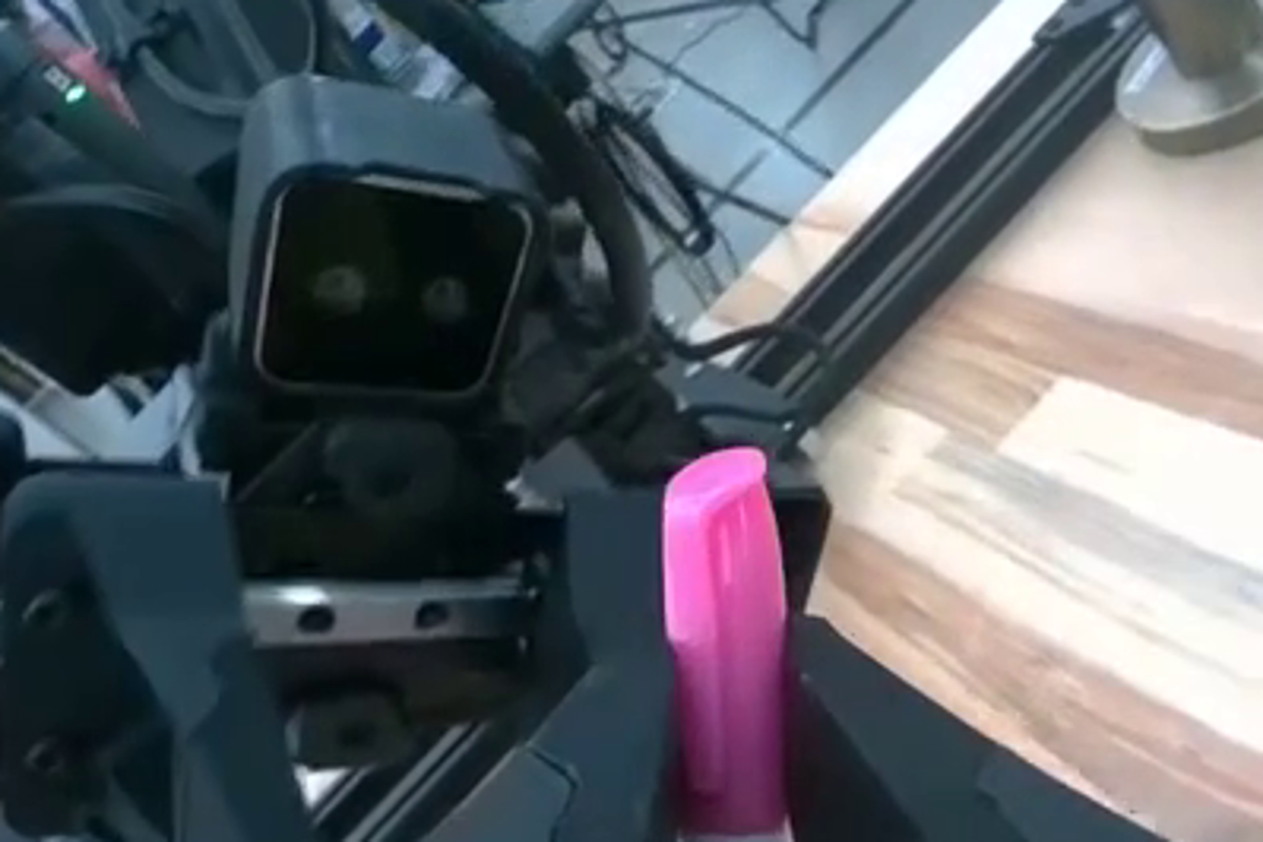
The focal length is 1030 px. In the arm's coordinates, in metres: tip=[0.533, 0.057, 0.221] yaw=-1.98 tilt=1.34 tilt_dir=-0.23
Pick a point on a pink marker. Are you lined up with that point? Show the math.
Pink marker: at (726, 568)
Spot straight below the gripper: below the image
Error right in the image ≈ 0.009 m
Error up in the image ≈ -0.006 m (as if seen from straight overhead; perspective puts the point's pixel above the landing spot)
Image right, in the arm's axes = (cos(yaw), sin(yaw)) = (cos(-1.98), sin(-1.98)) = (-0.398, -0.917)
Image up, in the arm's axes = (-sin(yaw), cos(yaw)) = (0.917, -0.398)
Move = error right × image right + error up × image up = 0.009 × (-0.398, -0.917) + (-0.006) × (0.917, -0.398) = (-0.009, -0.006) m
Goal = tip + move = (0.533, 0.057) + (-0.009, -0.006) = (0.524, 0.051) m
Distance to move = √((-0.009)² + (-0.006)²) = 0.011 m
Lined up (within 0.02 m)? 0.011 < 0.02, so yes
